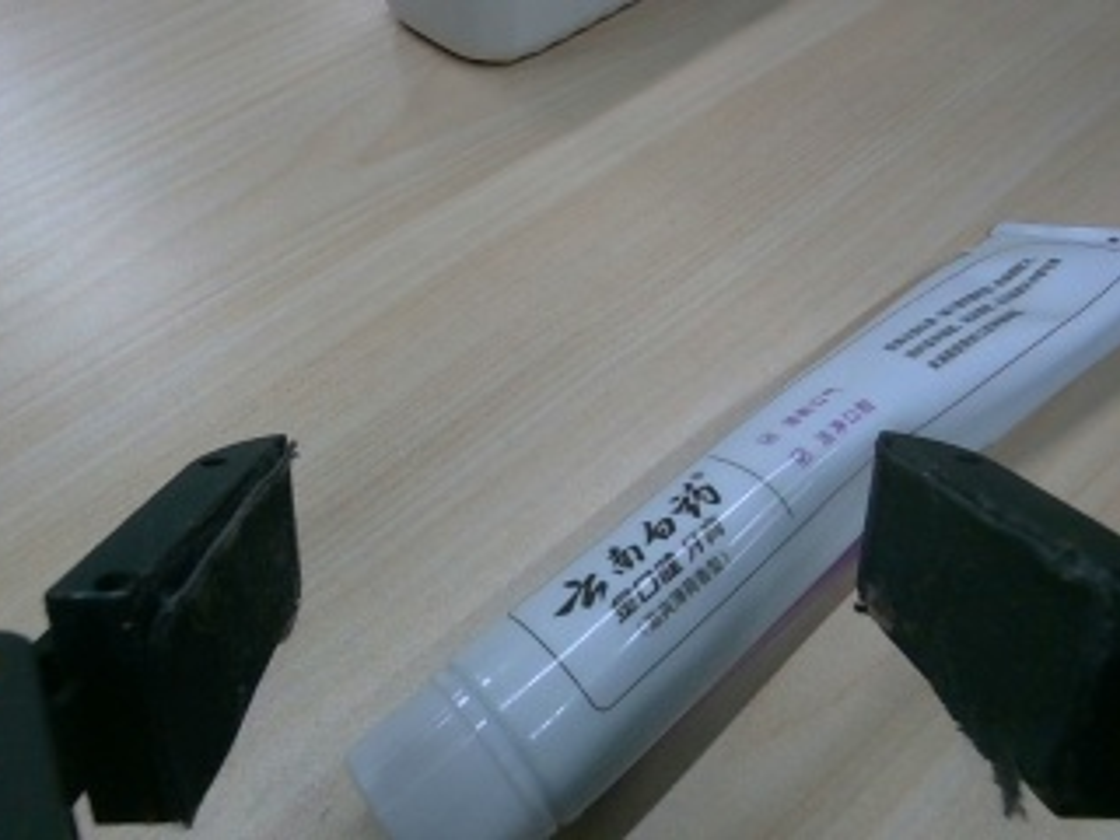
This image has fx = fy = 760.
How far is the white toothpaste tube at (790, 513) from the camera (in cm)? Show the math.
True span ≈ 2.8 cm
Endpoints: (725, 437), (835, 564)
Apparent span = √((835 − 725)² + (564 − 437)²) = 168 px
Distance = focal length × true span / apparent span = 760 × 2.8 / 168 = 12.7 cm
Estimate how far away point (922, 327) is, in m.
0.148
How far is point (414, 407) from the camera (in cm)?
16.8
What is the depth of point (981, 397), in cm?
13.8
